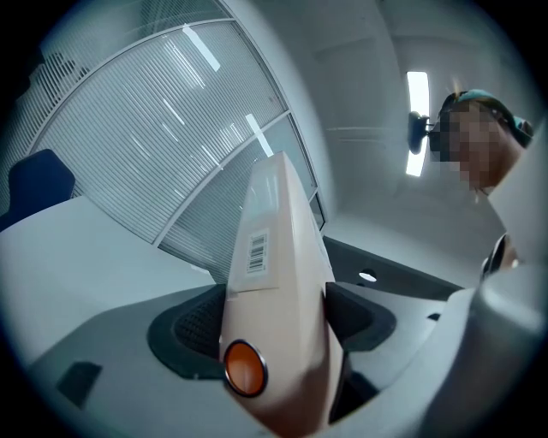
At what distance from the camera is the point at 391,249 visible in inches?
62.93

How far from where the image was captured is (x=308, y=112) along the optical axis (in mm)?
1222

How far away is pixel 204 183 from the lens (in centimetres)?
76.0

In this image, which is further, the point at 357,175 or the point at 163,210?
the point at 357,175

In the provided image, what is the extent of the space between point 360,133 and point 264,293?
2499mm

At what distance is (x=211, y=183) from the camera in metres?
0.811

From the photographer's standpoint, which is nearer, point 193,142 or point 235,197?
point 193,142

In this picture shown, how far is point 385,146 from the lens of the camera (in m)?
1.519

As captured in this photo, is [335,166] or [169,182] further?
[335,166]

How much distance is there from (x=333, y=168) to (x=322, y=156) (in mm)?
438

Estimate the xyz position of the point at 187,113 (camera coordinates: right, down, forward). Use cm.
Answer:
(-52.8, -63.3, 55.2)

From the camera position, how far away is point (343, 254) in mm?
2980

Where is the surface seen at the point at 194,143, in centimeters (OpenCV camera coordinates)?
(-49.6, -46.6, 65.4)

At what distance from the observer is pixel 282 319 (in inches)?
2.68

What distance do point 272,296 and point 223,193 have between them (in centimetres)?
92.7

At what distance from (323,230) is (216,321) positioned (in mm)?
2513

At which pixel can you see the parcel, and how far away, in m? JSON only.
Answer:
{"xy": [274, 283], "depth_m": 0.086}

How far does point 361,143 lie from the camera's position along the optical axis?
69.58 inches
